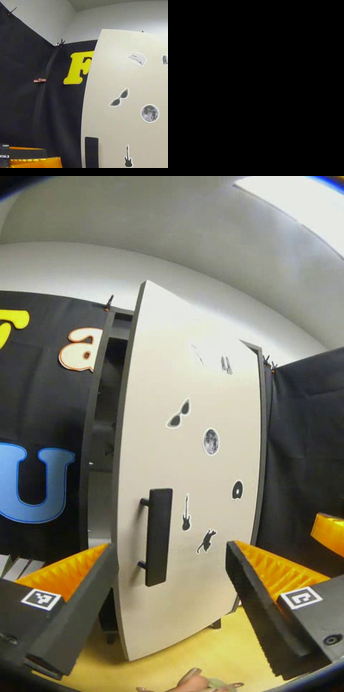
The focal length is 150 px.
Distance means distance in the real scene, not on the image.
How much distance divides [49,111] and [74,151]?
1.321 feet

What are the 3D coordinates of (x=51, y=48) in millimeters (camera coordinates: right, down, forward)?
(-365, -386, 1387)

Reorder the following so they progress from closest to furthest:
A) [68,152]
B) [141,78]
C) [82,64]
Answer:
[141,78]
[68,152]
[82,64]

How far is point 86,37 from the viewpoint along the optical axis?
4.799 feet

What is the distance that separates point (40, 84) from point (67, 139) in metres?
0.581

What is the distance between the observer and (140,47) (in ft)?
1.287

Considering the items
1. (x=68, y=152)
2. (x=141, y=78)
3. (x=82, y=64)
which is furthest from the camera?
(x=82, y=64)

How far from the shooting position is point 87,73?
1.070m

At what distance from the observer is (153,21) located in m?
1.187

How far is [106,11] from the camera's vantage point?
154.6cm

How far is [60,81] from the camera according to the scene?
1.180m

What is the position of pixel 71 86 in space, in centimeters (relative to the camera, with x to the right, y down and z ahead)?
(-10.0, 1.6, 110.0)

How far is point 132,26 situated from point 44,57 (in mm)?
886

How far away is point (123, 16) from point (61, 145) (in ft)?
4.866

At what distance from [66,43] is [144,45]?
107.5cm

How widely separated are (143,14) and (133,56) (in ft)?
4.048

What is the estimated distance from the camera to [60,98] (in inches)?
43.97

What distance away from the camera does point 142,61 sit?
37.2 cm

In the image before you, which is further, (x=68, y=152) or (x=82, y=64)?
(x=82, y=64)

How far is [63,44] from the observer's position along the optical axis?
1359 millimetres

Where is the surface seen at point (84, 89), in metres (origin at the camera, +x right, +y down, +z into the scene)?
(0.000, 0.045, 1.029)

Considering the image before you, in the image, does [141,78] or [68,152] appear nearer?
[141,78]
